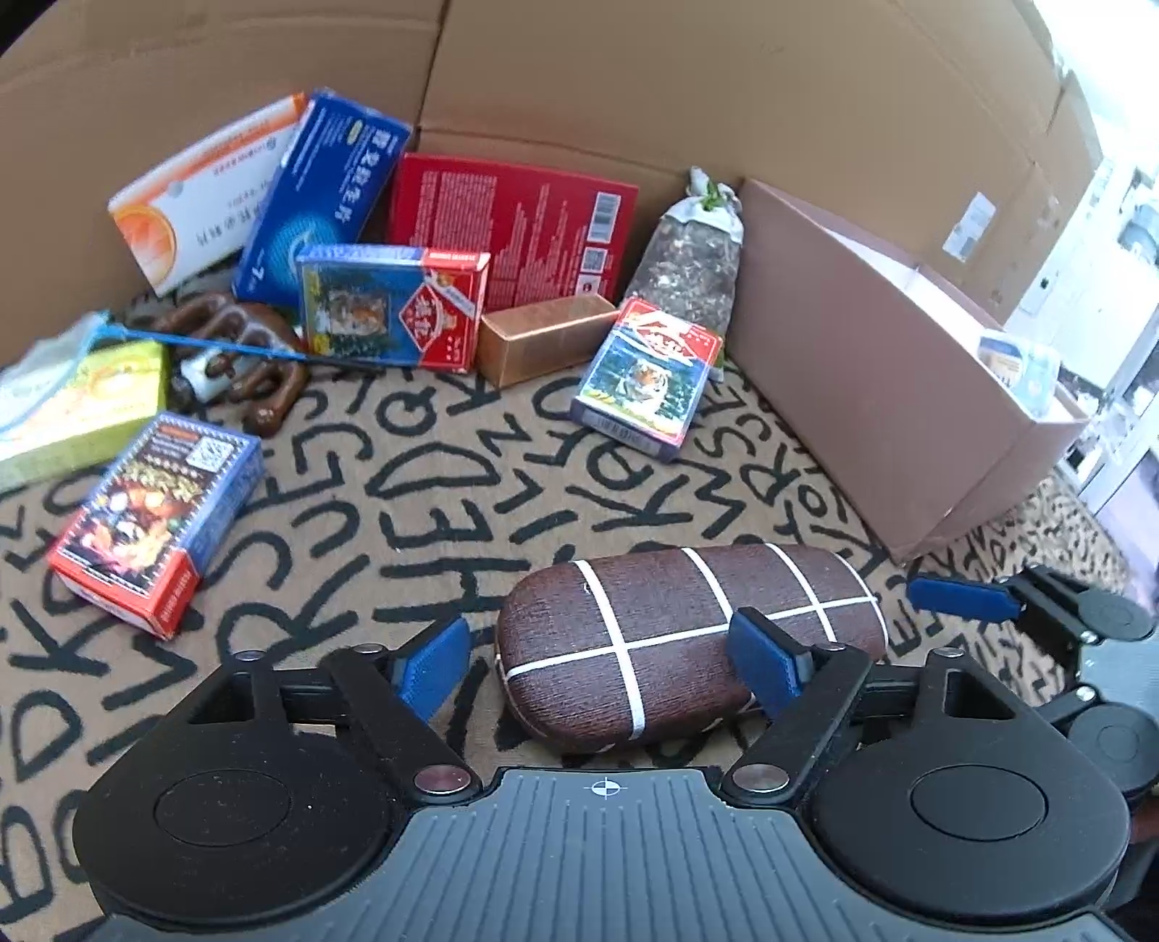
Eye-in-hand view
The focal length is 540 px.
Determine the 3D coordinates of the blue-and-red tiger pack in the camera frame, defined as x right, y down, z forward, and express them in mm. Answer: (23, -60, 277)
